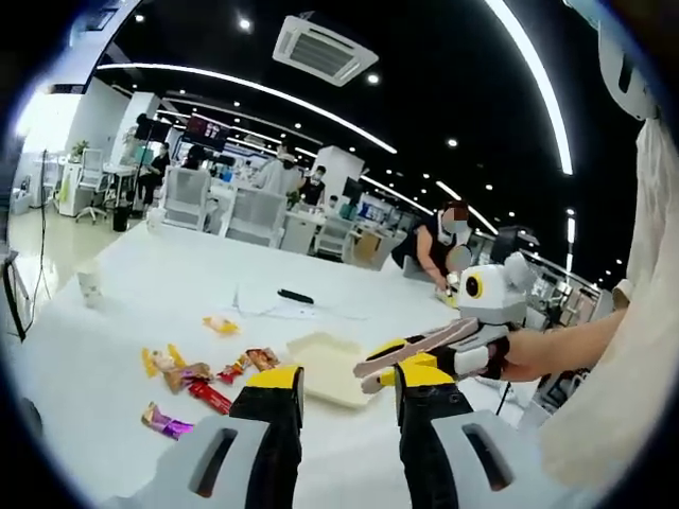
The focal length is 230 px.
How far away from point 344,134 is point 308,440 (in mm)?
5672

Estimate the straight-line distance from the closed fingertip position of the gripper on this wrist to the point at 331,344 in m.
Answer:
0.42

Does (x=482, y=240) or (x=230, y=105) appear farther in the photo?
(x=482, y=240)

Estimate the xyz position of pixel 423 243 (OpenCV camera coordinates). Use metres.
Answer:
(0.510, -0.114, 1.382)

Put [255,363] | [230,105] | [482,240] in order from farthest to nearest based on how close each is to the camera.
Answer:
[482,240] > [230,105] > [255,363]

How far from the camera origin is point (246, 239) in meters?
1.77

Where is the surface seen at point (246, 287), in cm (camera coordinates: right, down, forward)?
(-29.9, 8.2, 63.9)

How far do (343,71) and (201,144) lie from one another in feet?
6.04

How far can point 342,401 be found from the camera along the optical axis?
0.34 m

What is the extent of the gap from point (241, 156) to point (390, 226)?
448.0 cm

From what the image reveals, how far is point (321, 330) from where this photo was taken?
1.929ft

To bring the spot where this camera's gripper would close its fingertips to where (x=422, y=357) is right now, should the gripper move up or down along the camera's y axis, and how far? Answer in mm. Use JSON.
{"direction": "down", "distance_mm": 33}

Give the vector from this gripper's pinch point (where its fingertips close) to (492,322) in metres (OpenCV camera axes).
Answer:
(0.157, 0.014, 0.067)

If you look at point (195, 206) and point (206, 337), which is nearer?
point (206, 337)

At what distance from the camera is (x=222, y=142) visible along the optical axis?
7.355 ft

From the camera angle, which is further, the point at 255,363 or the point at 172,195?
the point at 172,195

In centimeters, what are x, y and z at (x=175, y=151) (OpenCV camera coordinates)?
(-453.6, -295.5, 421.2)

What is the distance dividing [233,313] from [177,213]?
5.616 feet

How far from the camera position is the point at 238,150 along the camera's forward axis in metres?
5.16

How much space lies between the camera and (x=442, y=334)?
219mm

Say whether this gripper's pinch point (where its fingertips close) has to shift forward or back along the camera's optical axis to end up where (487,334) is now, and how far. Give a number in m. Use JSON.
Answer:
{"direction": "forward", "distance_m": 0.055}

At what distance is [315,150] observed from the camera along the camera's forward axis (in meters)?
5.88

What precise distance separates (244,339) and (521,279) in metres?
0.49

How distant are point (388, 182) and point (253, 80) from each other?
4.00 metres

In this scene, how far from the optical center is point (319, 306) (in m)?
0.72

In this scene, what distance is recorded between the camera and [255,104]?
4021mm

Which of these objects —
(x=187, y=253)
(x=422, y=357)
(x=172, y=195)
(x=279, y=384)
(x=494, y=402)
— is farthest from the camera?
(x=172, y=195)
